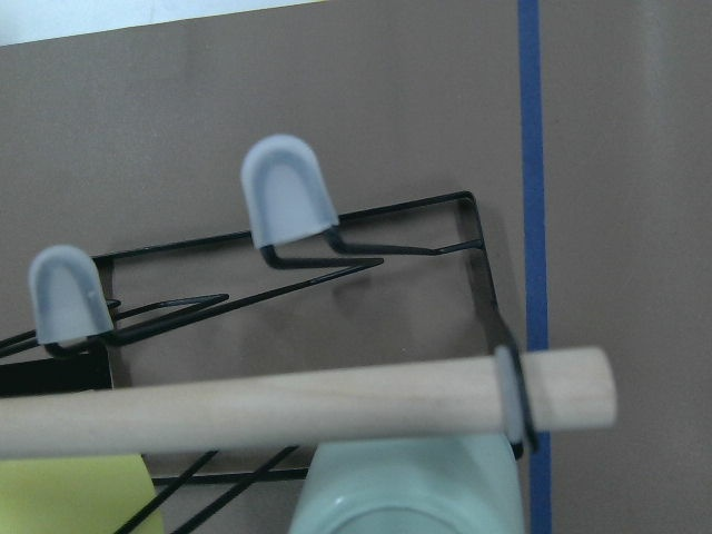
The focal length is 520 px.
camera depth of point (x=539, y=171) = 259 millimetres
more remote of point (x=458, y=82) and point (x=515, y=378) = Point (x=458, y=82)
farther-by point (x=77, y=35) vs point (x=377, y=206) = 44 millimetres
point (x=555, y=282) depth from viewpoint = 255 millimetres
camera range to point (x=602, y=296) = 251 millimetres
